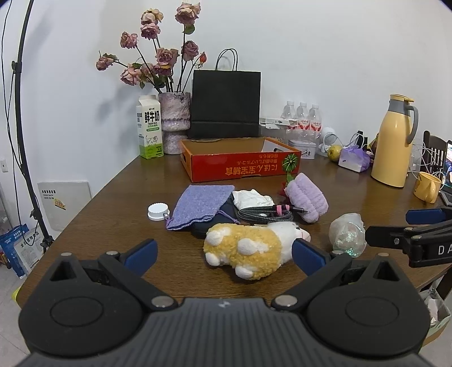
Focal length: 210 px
Which direction should the yellow-and-white plush toy be pushed, toward the camera or away from the camera, so it ends up the same distance from the lens as the crumpled white tissue?
A. away from the camera
B. toward the camera
-> A
To fix the centring error on the yellow thermos jug, should the camera be rotated left or right?
A. left
B. right
-> B
Would a robot be mistaken if it reported that the yellow thermos jug appears left of the yellow-and-white plush toy in the camera image?
A. yes
B. no
-> A
If the yellow-and-white plush toy and the white bottle cap seen at (x=158, y=211) were towed in a line straight toward the camera, would the white bottle cap seen at (x=158, y=211) be in front?
A. yes
B. no
-> B
Which side of the crumpled white tissue needs a block so the white bottle cap seen at (x=158, y=211) can't slide sideways into it, right or left, from the camera's view?
A. left
B. right
-> A
Would a sticker reading 'bigger of the pair' be misplaced if it went on the lilac fluffy cloth seen at (x=307, y=199) rather than the black paper bag seen at (x=226, y=104)?
A. yes
B. no
-> A
